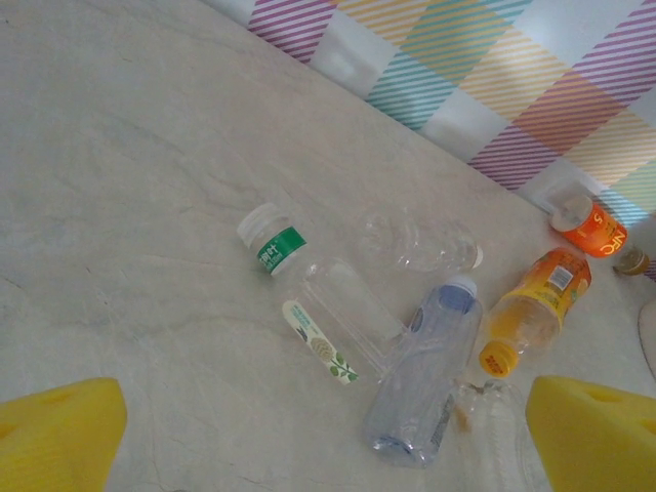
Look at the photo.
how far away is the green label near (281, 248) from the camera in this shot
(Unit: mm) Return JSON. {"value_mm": 311}
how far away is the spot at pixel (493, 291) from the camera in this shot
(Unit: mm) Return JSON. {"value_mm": 463}
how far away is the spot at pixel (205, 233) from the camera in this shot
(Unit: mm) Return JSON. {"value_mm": 339}
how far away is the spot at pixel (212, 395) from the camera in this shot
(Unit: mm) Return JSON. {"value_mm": 280}
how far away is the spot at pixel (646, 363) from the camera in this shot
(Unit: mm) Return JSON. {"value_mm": 526}
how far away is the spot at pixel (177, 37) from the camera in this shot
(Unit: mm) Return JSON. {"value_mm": 438}
